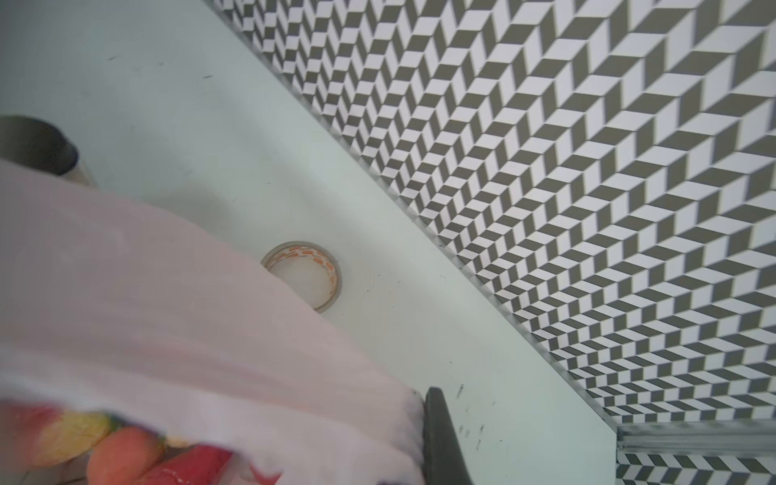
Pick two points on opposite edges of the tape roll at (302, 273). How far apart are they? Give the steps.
Physical size ≈ 8.9 cm
Opposite edges: (279, 245), (337, 294)
Size in pixels = √((337 − 279)² + (294 − 245)²) = 76 px
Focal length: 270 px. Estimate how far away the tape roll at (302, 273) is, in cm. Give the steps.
Distance from the camera = focal length × physical size ÷ size in pixels = 270 × 8.9 ÷ 76 = 31.6 cm
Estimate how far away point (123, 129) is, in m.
0.319
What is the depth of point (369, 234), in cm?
41.8
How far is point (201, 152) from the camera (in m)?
0.350
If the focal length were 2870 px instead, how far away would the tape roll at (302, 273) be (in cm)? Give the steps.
Distance from the camera = focal length × physical size ÷ size in pixels = 2870 × 8.9 ÷ 76 = 336.1 cm
